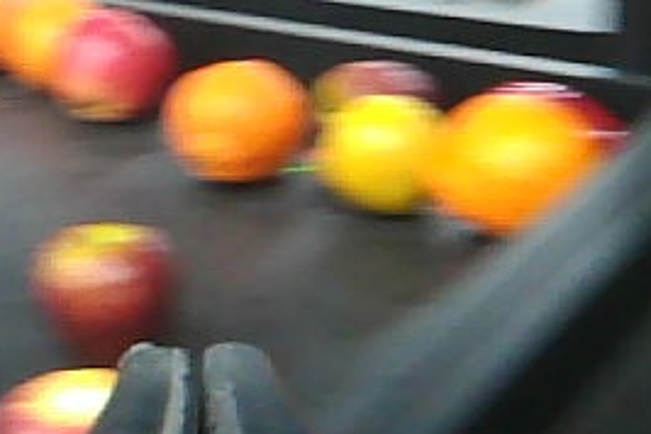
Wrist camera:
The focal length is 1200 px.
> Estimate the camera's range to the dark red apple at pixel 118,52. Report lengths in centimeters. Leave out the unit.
99.9
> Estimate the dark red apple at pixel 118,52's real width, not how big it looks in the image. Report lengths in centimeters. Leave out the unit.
9.7
